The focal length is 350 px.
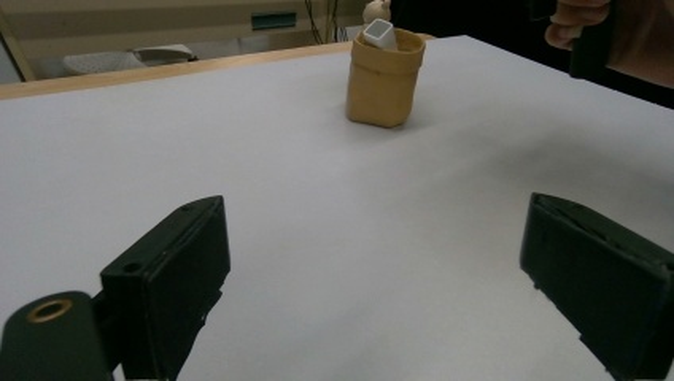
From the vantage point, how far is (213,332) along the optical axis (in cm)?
17.0

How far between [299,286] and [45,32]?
52.45 inches

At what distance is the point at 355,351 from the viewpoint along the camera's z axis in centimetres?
16.8

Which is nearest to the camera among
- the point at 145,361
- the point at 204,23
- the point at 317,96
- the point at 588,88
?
the point at 145,361

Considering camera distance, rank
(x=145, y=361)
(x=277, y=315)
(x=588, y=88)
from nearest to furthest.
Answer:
(x=145, y=361), (x=277, y=315), (x=588, y=88)

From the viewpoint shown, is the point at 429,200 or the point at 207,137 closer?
the point at 429,200

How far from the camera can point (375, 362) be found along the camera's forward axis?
165 millimetres

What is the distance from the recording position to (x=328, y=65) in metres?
0.464

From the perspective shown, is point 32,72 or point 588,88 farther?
point 32,72

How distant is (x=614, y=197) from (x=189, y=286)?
1.111 feet

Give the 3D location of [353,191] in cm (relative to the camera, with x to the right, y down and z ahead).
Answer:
(1.2, 0.0, 26.3)

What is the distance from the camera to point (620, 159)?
33.6cm

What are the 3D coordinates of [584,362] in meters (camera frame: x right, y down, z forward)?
(0.125, 0.087, 0.173)

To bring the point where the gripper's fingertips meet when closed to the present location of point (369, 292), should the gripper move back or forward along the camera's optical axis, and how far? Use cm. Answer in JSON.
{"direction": "forward", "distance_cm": 8.2}

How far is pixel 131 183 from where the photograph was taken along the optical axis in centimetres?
24.9

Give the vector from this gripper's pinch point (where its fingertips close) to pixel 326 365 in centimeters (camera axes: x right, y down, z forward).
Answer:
(-1.5, 7.5, 4.9)

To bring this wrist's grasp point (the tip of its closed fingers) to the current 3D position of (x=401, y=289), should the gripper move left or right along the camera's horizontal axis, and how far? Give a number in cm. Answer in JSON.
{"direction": "right", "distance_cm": 2.7}

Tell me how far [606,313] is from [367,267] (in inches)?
5.73

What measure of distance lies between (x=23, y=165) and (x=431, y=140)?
33.3 centimetres

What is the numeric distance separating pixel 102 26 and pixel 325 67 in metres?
1.072

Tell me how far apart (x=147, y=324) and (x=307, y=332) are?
0.407 ft

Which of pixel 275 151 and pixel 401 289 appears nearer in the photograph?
pixel 401 289

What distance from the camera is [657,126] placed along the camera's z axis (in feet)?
1.318

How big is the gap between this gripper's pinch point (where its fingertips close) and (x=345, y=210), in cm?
13.3

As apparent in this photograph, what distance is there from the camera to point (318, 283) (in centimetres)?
19.7

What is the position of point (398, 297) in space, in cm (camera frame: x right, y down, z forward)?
(3.4, 6.0, 19.4)

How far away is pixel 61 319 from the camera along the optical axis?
0.183ft
